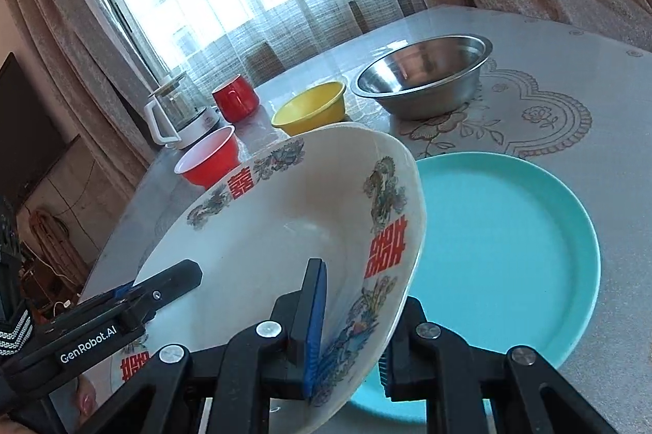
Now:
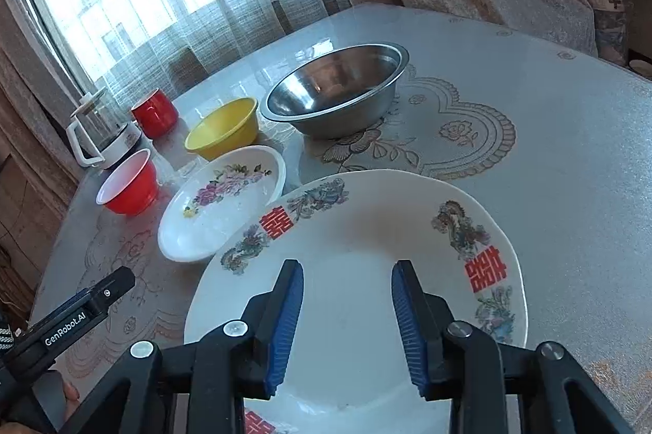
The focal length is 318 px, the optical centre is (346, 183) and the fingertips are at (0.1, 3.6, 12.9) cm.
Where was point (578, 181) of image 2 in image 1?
[649, 162]
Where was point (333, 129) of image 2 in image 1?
[421, 109]
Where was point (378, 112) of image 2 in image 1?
[463, 97]
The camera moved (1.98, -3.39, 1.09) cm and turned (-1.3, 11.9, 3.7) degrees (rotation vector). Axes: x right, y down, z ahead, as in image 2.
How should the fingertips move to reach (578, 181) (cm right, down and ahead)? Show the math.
In image 1: (649, 162)
Lens distortion: too large to triangulate
Depth by eye ≈ 19.7 cm
Right of the camera ≈ 17.9 cm
Down from the camera ≈ -0.1 cm
Offset = (right, down, depth) - fingertips = (17.9, -0.1, 19.7) - (0.1, 3.6, 12.9) = (17.8, -3.7, 6.8) cm
Between the fingers? no
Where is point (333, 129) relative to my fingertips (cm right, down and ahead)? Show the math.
In image 1: (421, 109)
Lens distortion: too large to triangulate
Depth by eye ≈ 32.1 cm
Right of the camera = (x - centre x) * depth / focal length = (333 - 346) * 32.1 / 318 = -1.3 cm
Down from the camera = (y - centre y) * depth / focal length = (129 - 183) * 32.1 / 318 = -5.5 cm
Offset = (right, down, depth) - fingertips = (-1.3, -5.5, 32.1) - (0.1, 3.6, 12.9) = (-1.4, -9.1, 19.2) cm
Between the fingers? no
